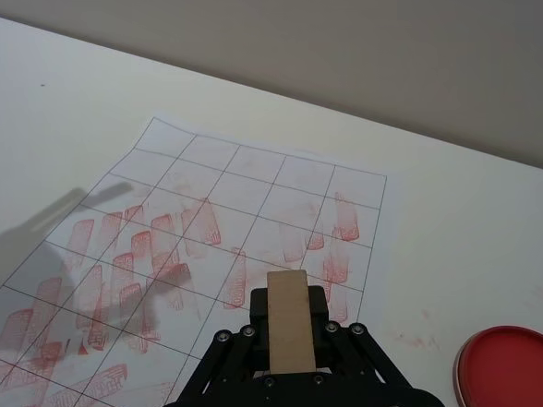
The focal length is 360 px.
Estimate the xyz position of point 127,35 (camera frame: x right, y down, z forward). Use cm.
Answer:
(-15.2, -17.8, 38.5)

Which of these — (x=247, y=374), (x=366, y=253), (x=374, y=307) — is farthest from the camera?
(x=366, y=253)

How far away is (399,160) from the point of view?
0.949ft

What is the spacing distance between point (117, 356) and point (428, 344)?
17.3 centimetres

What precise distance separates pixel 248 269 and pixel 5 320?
142mm

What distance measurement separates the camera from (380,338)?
0.667 feet

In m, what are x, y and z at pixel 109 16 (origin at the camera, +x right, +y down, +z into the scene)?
(-0.169, -0.196, 0.380)

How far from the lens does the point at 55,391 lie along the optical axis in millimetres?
190

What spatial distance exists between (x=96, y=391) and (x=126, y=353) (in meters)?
0.022

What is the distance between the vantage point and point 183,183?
26.7cm

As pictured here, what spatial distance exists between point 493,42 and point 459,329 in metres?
0.206

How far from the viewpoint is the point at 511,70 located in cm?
26.7

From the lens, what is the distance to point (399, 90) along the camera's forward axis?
30.9 cm

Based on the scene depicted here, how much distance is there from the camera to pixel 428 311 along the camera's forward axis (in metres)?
0.213

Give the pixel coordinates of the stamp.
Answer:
[288,322]

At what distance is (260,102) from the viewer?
333 mm

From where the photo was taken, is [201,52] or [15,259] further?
[201,52]
